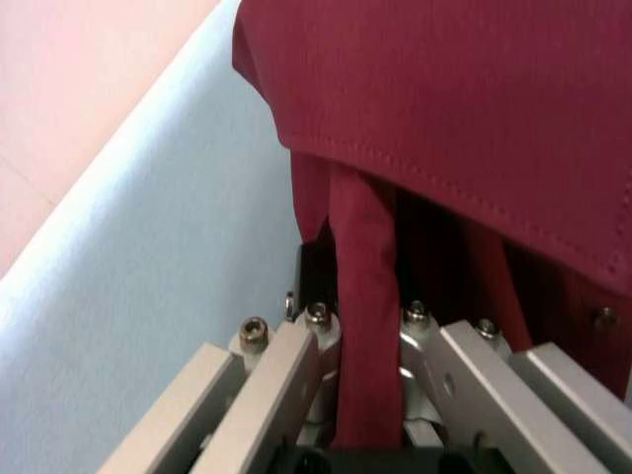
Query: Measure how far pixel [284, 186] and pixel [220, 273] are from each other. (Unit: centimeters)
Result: Approx. 20.7 centimetres
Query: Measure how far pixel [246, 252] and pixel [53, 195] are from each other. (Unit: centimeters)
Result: Approx. 29.3 centimetres
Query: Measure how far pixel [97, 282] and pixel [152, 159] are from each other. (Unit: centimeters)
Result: Approx. 15.3 centimetres
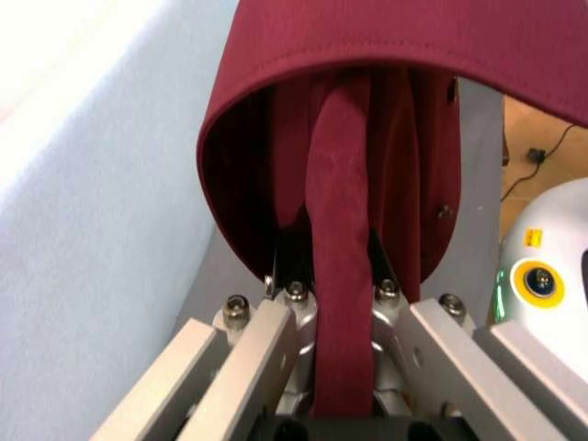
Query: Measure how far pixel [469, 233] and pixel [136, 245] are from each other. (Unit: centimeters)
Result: Approx. 63.1 centimetres
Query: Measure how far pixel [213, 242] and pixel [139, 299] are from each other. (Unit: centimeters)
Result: Approx. 20.6 centimetres
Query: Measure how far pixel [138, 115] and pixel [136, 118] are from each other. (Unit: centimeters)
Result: Approx. 0.6 centimetres
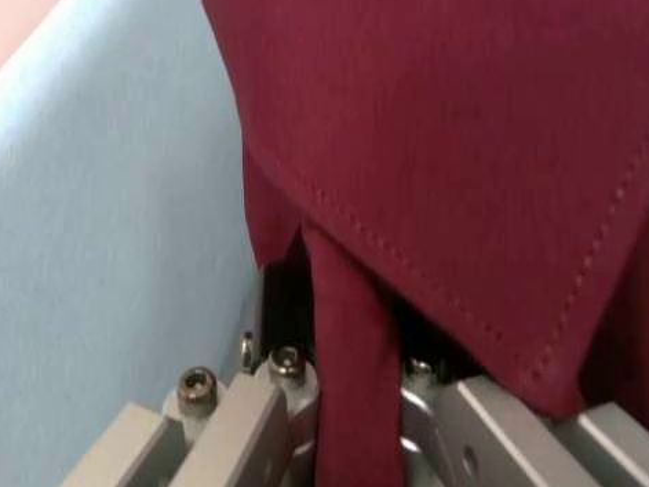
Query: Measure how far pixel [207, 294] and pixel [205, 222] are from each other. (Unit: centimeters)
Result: Approx. 7.5 centimetres
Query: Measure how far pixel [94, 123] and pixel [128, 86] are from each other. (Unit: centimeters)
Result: Approx. 6.5 centimetres
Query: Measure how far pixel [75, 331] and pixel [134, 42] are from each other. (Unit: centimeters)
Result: Approx. 27.7 centimetres
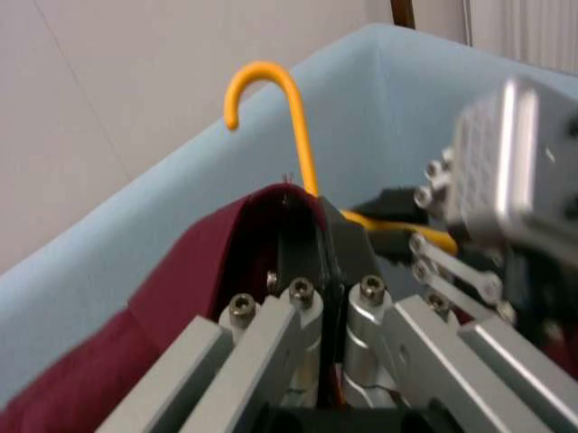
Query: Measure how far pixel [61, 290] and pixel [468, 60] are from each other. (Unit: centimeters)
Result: Approx. 78.2 centimetres
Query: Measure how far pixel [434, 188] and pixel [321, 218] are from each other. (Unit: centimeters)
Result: Approx. 10.4 centimetres
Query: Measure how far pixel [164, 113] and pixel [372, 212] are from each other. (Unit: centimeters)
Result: Approx. 51.9 centimetres
